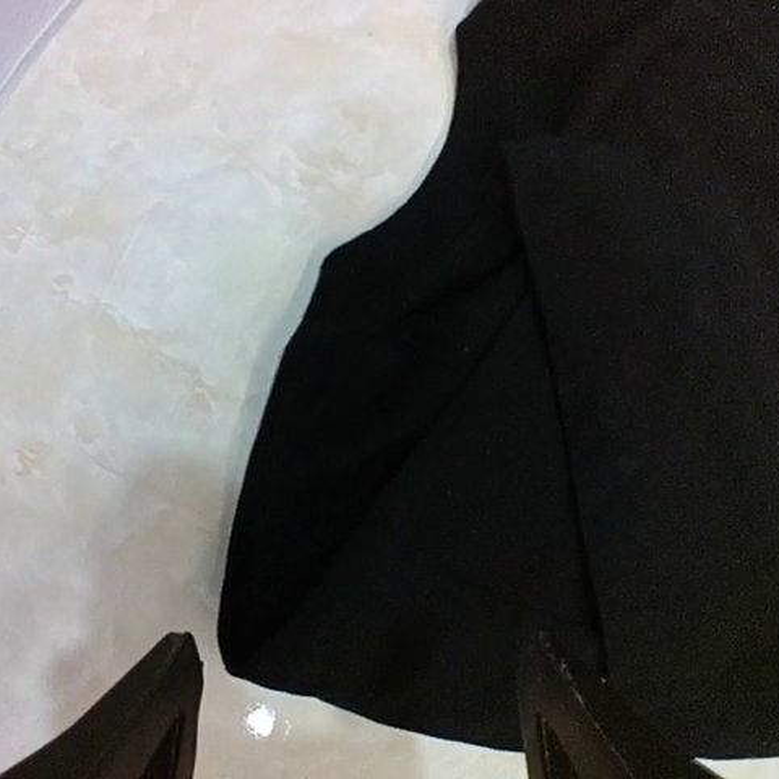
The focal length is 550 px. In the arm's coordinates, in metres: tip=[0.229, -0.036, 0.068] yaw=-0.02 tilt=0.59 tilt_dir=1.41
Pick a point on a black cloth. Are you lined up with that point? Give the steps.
Black cloth: pixel (576, 401)
Where the gripper would land: (338, 593)
Error right in the picture ≈ 0.076 m
Error up in the picture ≈ 0.058 m
Picture right, in the arm's axes = (cos(yaw), sin(yaw)) = (cos(-0.02), sin(-0.02)) = (1.000, -0.020)
Picture up, in the arm's axes = (-sin(yaw), cos(yaw)) = (0.020, 1.000)
Move = error right · picture right + error up · picture up = 0.076 · (1.000, -0.020) + 0.058 · (0.020, 1.000) = (0.077, 0.056) m
Goal = tip + move = (0.229, -0.036) + (0.077, 0.056) = (0.306, 0.020) m
Distance to move = √(0.077² + 0.056²) = 0.095 m
Lined up (within 0.02 m)? 0.095 ≥ 0.02, so no
